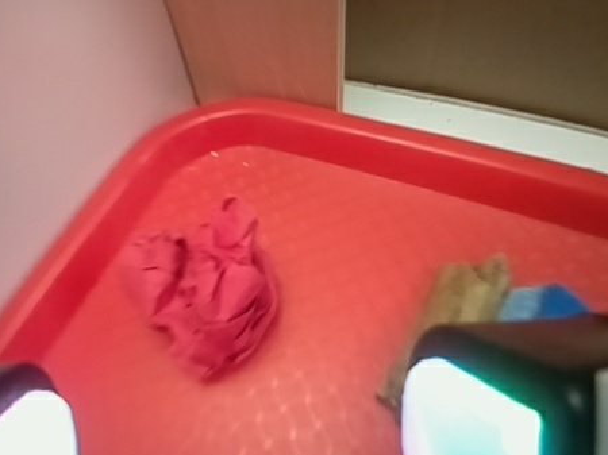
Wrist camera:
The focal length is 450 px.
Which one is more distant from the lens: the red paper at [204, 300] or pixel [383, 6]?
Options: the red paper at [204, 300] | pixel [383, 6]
pixel [383, 6]
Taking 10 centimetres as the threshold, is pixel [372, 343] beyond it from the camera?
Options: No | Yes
Yes
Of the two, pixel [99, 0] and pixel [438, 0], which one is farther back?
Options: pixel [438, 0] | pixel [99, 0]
pixel [438, 0]
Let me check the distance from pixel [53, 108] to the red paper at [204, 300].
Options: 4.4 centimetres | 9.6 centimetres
9.6 centimetres
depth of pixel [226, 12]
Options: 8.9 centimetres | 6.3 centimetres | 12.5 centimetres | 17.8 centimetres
17.8 centimetres
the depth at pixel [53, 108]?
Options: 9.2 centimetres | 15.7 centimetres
15.7 centimetres
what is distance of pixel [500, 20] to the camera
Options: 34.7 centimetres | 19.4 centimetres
19.4 centimetres
